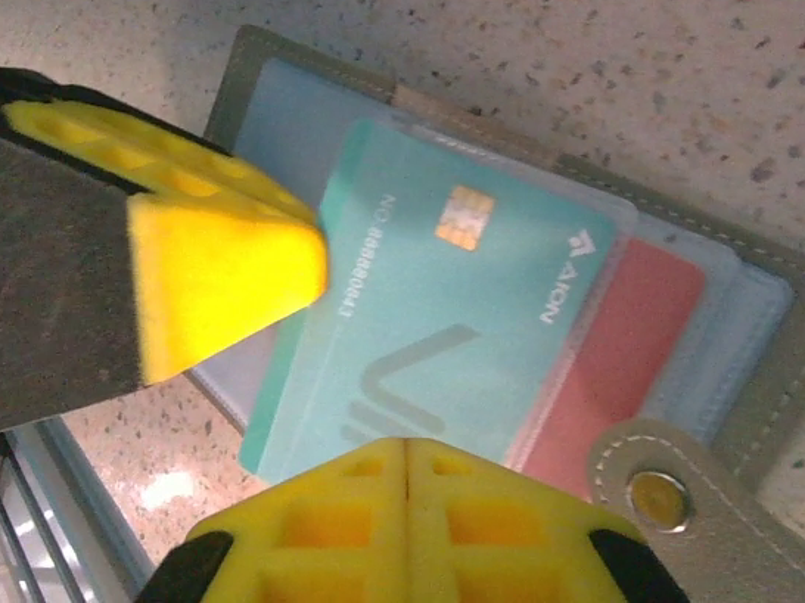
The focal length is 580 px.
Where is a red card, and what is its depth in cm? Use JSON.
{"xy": [639, 335], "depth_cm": 10.3}
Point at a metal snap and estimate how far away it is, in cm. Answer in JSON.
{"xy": [656, 499], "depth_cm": 10.0}
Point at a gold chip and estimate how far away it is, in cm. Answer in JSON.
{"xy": [465, 217], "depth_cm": 10.8}
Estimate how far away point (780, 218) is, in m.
0.098
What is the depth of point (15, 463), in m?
0.306
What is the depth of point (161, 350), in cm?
10.0
